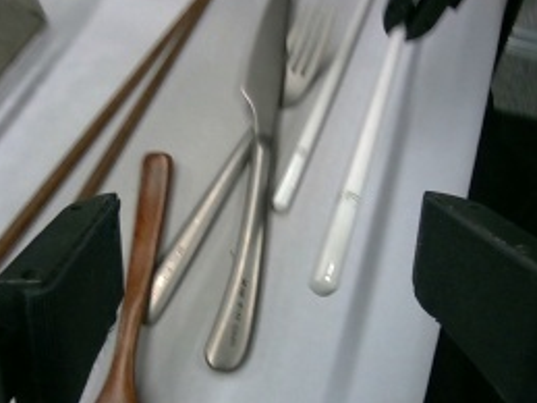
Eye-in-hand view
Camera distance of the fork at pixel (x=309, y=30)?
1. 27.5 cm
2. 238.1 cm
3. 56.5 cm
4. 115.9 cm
1. 27.5 cm

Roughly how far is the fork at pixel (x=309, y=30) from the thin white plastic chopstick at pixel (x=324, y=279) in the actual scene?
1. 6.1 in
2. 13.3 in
1. 6.1 in

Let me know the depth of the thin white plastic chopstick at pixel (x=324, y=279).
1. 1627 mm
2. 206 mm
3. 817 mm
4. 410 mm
2. 206 mm

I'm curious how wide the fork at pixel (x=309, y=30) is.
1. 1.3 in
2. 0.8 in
2. 0.8 in

